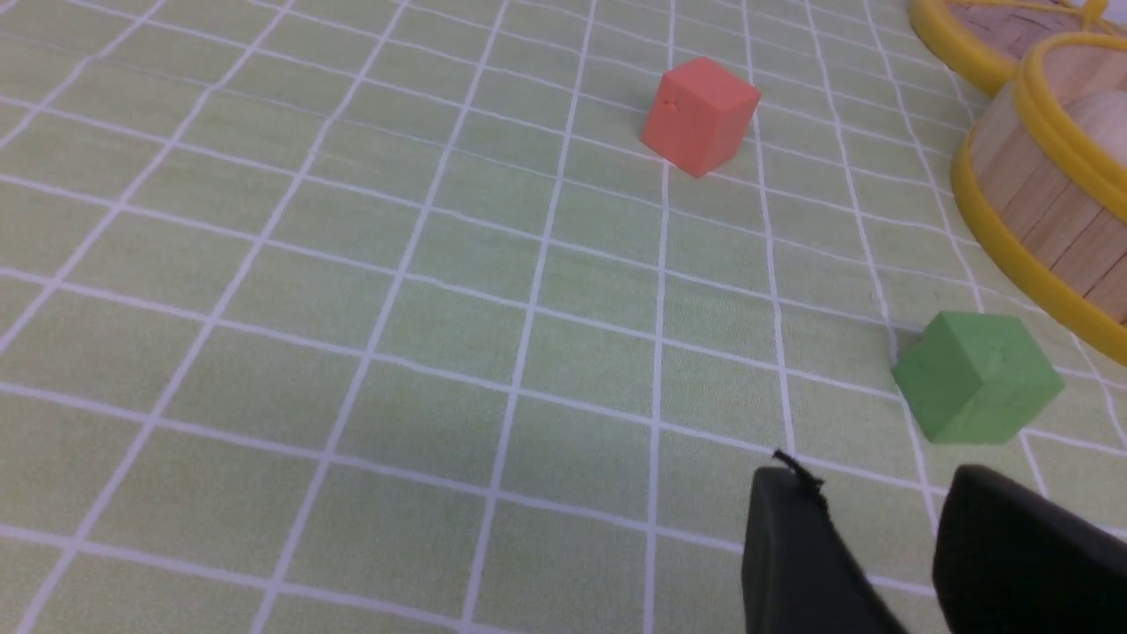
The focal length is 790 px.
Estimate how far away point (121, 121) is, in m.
0.296
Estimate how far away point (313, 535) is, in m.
0.203
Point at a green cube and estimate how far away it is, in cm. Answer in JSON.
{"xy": [978, 378], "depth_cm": 26.8}
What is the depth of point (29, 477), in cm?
19.5
